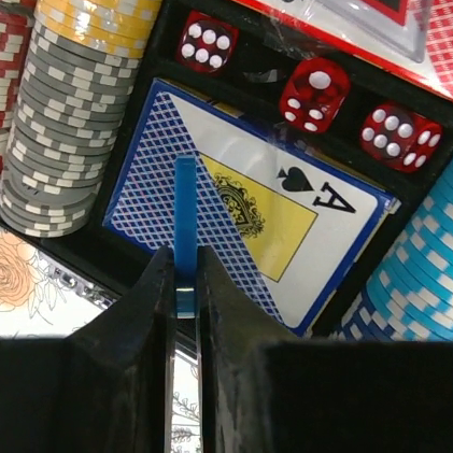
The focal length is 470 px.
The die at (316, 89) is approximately 1.9 cm in width.
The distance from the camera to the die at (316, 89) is 14.9 cm.
